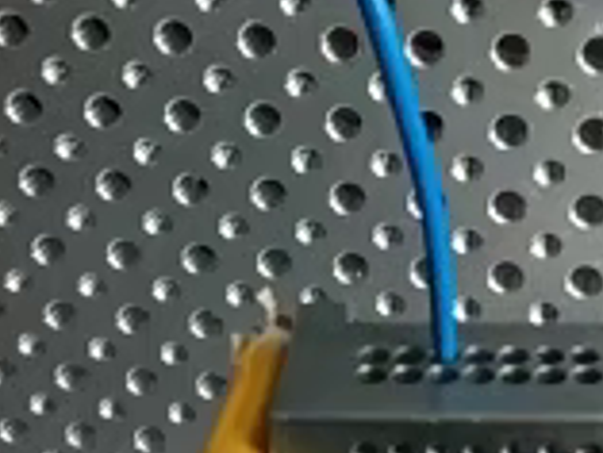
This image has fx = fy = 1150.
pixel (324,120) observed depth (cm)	28
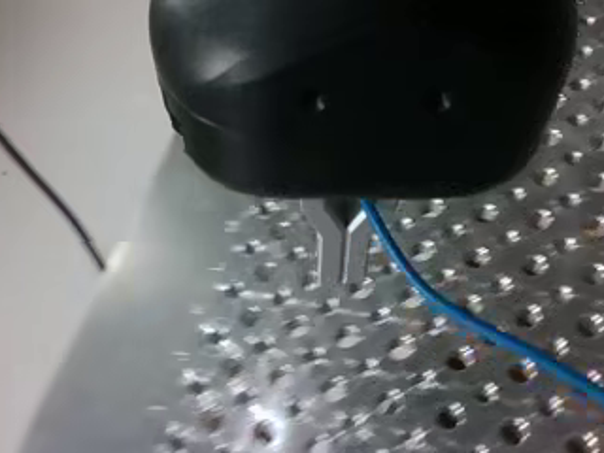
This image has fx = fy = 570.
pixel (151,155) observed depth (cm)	29
